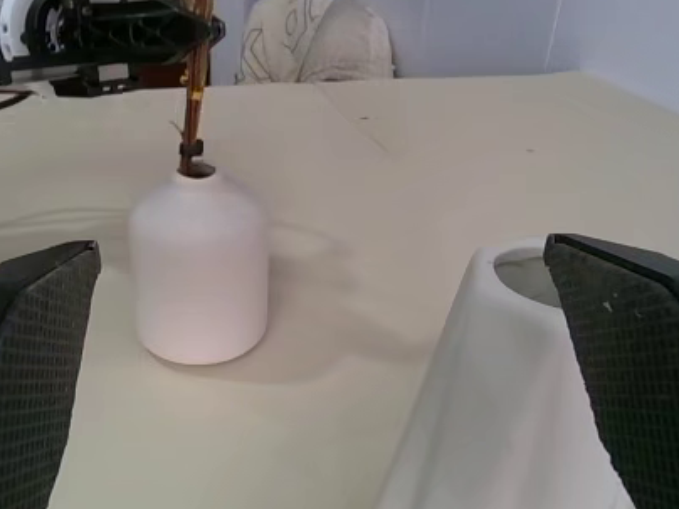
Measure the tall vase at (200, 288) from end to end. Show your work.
True size ≈ 10.1 cm
Edge pixels: (196, 179), (204, 364)
Size in the image = √((204 − 196)² + (364 − 179)²) = 185 px
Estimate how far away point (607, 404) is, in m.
0.087
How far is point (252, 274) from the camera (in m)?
0.355
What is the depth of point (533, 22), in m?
0.959
